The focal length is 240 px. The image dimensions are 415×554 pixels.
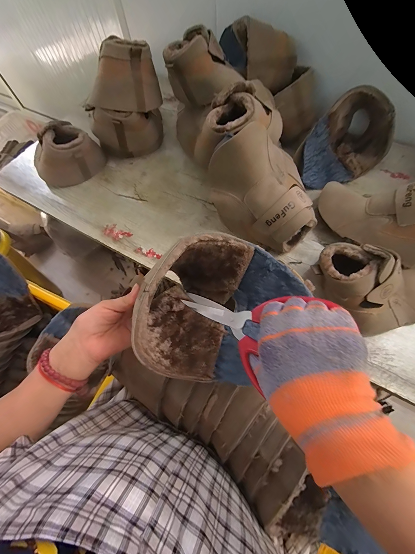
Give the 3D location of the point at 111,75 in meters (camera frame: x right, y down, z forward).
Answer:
(-0.188, -0.396, 0.475)

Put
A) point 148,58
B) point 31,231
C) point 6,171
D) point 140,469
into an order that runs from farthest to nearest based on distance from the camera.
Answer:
1. point 31,231
2. point 6,171
3. point 148,58
4. point 140,469

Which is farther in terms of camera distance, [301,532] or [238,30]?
[238,30]

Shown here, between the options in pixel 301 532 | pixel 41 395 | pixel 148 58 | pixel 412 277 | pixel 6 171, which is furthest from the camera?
pixel 6 171

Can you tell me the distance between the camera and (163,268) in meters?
0.272

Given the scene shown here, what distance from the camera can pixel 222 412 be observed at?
0.318 m

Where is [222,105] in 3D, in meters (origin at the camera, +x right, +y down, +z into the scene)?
(0.027, -0.298, 0.420)

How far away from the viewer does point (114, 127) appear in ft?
1.748

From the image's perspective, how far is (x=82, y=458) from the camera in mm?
227

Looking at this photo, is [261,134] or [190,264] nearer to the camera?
[190,264]

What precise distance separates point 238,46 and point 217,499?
91.4 cm

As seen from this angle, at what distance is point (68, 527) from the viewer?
0.522 ft

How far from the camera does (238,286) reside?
0.313 meters

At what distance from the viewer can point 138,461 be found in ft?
0.759

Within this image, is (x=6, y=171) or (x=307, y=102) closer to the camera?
(x=307, y=102)

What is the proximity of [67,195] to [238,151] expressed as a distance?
472 mm

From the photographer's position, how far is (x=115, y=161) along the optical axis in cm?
65.1

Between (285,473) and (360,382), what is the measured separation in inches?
7.70

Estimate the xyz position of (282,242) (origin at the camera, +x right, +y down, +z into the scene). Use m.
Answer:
(0.143, -0.065, 0.462)

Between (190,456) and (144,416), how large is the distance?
4.28 inches

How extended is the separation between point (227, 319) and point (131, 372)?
188 millimetres

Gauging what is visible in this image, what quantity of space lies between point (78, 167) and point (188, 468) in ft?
2.076

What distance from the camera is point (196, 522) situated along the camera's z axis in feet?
0.684
